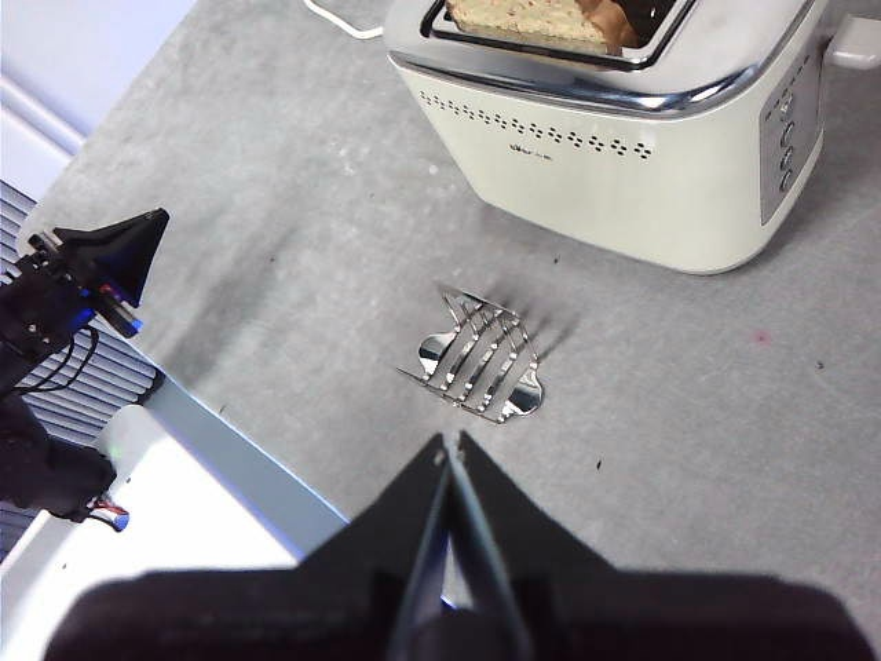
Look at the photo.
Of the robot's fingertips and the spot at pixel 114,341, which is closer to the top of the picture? the spot at pixel 114,341
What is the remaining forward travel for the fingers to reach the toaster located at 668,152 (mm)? around 220 millimeters
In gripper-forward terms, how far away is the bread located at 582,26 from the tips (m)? around 0.242 meters
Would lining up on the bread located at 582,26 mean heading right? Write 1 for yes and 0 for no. 1
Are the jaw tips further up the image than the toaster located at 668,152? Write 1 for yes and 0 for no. 0
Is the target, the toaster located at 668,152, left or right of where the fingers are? right
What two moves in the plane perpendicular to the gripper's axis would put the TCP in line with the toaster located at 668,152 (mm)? right by 109 millimeters / up by 41 millimeters
